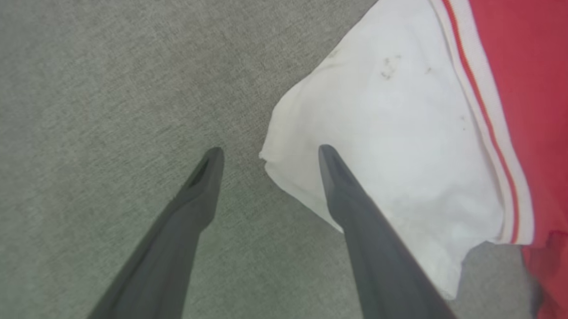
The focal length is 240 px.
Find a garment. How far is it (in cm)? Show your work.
Location: (378, 104)
Edge pixels: (323, 60), (499, 234)
Size in the image = sqrt((499 - 323)^2 + (234 - 60)^2) = 247 px
Real size ≈ 13.2 cm
Depth = focal length * real size / size in the image = 240 * 13.2 / 247 = 12.8 cm
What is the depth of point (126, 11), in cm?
11.9
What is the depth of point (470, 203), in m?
0.12
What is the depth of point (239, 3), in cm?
12.1
